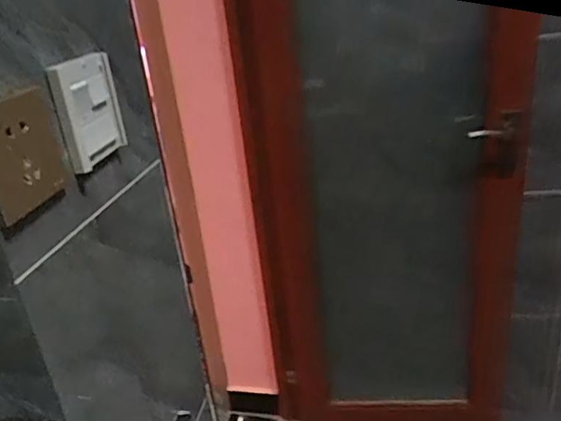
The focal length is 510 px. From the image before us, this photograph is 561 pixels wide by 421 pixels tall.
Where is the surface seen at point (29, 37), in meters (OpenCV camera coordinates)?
(-0.208, -0.143, 0.409)

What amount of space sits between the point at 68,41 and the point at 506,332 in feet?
4.619

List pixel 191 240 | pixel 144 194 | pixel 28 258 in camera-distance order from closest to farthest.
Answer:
pixel 28 258 < pixel 144 194 < pixel 191 240

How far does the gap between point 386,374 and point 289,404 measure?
0.346 metres

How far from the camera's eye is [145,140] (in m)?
0.613

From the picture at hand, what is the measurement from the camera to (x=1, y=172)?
1.215 ft

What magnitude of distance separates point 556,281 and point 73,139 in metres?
1.369

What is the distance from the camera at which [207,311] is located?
1.567m

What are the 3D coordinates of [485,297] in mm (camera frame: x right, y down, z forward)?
(561, 240, 1418)

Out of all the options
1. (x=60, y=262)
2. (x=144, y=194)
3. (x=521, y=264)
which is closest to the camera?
(x=60, y=262)

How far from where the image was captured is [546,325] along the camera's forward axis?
1.472 m

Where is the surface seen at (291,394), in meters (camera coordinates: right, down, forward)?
(0.035, 0.585, 1.608)

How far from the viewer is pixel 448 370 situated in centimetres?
149.7

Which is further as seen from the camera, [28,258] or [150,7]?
[150,7]

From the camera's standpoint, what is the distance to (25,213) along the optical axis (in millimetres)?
392

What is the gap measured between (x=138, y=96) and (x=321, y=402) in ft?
4.180

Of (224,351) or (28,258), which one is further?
(224,351)

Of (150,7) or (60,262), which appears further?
(150,7)

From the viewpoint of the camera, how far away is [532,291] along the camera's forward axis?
140.3cm

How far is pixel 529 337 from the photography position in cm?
148.9

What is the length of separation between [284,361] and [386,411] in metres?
0.361

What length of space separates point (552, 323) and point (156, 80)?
1.296 metres

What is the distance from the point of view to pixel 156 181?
0.639 metres
